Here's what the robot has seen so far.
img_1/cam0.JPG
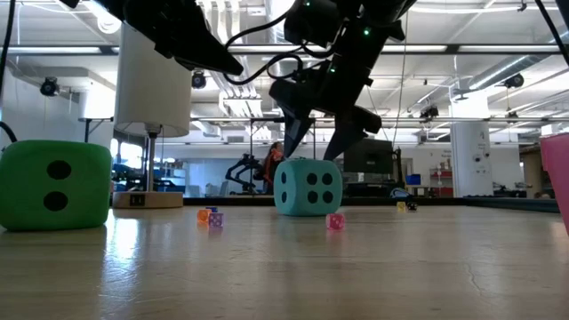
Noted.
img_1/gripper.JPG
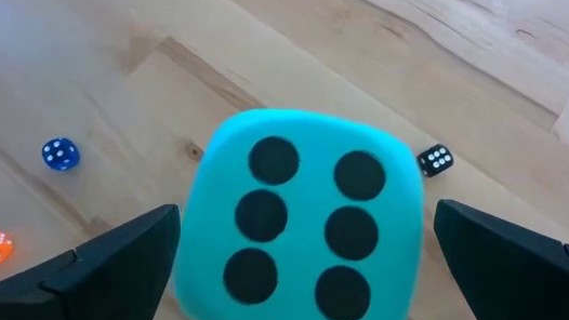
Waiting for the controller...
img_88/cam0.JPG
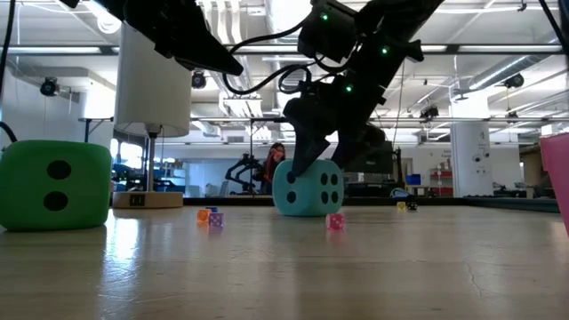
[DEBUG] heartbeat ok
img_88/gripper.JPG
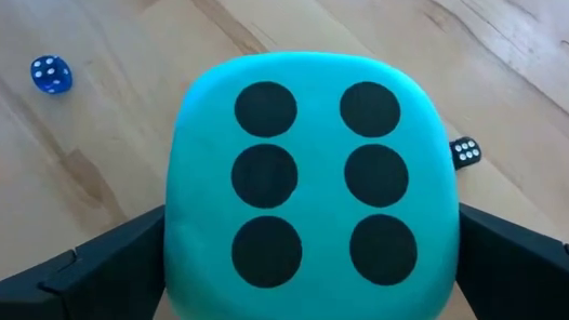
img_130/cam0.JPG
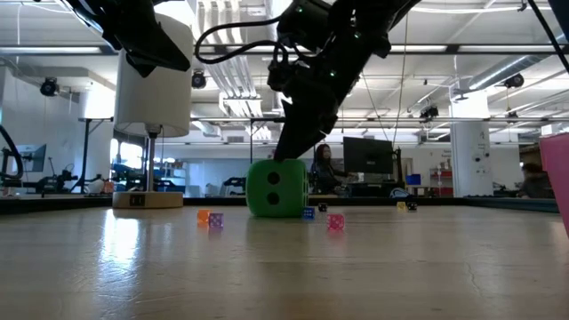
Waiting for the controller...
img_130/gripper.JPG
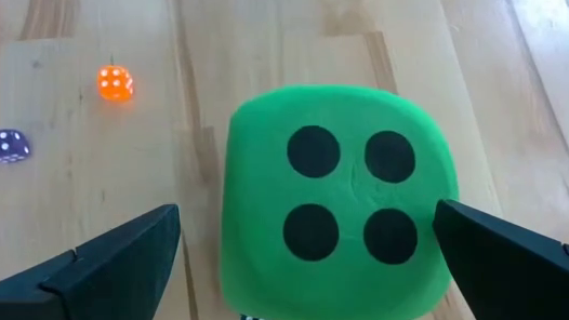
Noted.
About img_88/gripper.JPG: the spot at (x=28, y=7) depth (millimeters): 199
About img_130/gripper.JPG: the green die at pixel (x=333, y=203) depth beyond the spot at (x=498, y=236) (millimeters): 29
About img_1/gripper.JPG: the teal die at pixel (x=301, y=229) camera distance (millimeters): 108
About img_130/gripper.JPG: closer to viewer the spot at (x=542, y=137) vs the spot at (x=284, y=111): spot at (x=284, y=111)
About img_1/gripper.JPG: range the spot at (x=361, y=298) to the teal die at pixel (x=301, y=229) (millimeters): 27
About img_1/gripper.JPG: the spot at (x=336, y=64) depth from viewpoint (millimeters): 217
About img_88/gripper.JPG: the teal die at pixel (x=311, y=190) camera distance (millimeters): 90
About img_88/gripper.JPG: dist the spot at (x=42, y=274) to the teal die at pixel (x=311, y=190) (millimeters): 59
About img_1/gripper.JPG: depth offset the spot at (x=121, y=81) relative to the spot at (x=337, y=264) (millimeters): 113
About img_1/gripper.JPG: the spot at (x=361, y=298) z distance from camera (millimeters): 104
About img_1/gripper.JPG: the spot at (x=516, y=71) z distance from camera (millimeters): 212
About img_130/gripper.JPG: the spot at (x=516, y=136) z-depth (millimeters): 209
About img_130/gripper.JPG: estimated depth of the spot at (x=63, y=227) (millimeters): 174
